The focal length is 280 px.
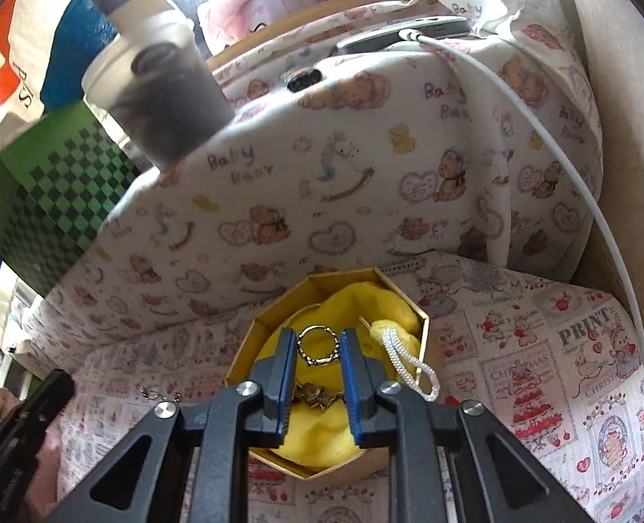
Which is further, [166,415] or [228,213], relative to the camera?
[228,213]

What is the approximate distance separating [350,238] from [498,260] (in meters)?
0.118

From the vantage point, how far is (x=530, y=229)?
0.637ft

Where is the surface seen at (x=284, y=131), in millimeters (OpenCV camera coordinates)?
(-20, -71, 136)

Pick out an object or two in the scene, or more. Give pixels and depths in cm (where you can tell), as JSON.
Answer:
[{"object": "short chain", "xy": [318, 347]}, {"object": "white cord", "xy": [403, 357]}, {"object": "white cable", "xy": [556, 146]}, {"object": "octagonal box", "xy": [425, 322], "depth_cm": 11.4}]

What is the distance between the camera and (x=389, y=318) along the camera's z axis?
0.125 metres

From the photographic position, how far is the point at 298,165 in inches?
5.91

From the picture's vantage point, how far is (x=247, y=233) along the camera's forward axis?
19.4 centimetres

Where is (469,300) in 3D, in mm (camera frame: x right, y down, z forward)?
(104, 27, 171)

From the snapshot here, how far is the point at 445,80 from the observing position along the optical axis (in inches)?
4.56

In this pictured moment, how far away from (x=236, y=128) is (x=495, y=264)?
0.677 feet

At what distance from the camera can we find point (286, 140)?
139 mm

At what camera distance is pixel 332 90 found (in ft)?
0.404

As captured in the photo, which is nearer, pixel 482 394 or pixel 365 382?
pixel 365 382

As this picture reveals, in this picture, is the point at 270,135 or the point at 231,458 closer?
the point at 231,458

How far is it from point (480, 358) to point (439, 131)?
140 mm

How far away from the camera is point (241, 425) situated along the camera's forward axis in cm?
6.4

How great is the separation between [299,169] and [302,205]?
0.096 feet
